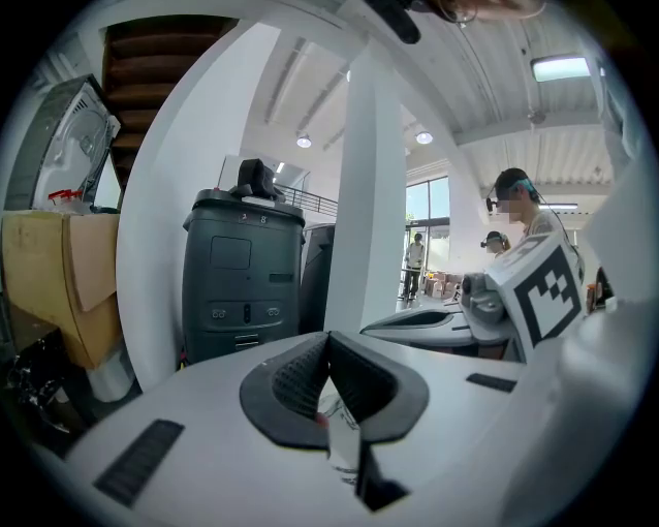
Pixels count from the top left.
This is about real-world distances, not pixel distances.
- straight-line distance the spot at (x=355, y=212) to the spot at (x=200, y=165): 1062 mm
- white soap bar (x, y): not in frame
- pixel of the white pillar: (x=371, y=194)
